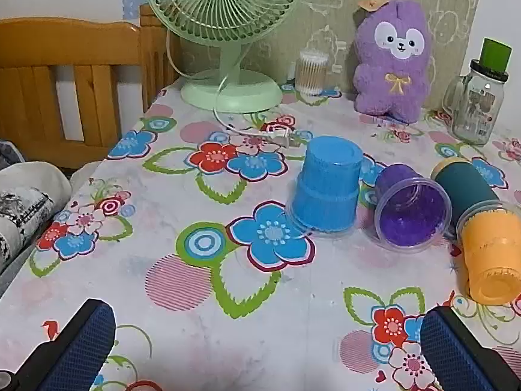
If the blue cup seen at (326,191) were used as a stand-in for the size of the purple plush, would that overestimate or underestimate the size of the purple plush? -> underestimate
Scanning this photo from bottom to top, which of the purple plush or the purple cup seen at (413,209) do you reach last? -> the purple plush
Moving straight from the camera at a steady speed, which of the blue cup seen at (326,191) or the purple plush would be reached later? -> the purple plush
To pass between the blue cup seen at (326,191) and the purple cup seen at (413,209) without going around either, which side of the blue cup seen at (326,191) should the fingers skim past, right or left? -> right
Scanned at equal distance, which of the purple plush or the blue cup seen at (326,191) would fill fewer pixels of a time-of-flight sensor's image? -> the blue cup
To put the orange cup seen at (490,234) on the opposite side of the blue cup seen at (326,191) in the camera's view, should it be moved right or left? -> left
